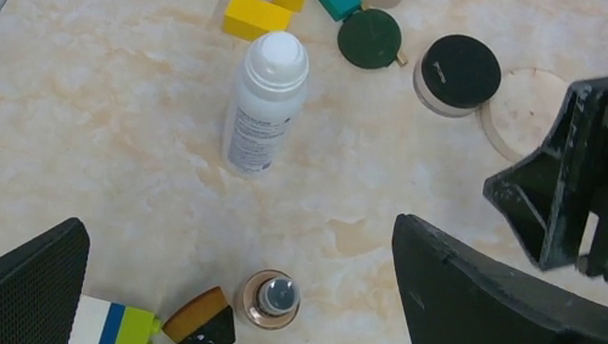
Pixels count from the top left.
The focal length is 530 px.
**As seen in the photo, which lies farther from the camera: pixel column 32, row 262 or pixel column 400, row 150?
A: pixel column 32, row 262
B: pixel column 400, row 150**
B

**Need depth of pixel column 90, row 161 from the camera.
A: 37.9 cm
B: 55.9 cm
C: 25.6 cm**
A

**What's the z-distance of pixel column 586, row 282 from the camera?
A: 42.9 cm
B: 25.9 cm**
A

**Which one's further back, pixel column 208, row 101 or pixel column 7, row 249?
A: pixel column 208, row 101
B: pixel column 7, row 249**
A

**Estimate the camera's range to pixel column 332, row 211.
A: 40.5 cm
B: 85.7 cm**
A

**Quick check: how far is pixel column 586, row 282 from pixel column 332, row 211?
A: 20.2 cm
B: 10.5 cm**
A

